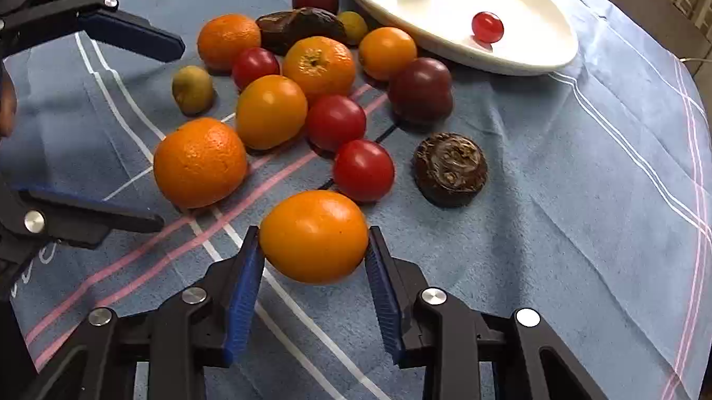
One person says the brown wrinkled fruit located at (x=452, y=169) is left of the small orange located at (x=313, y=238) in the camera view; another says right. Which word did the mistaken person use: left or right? Left
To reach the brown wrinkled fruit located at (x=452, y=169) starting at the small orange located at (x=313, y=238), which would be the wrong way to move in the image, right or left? Left
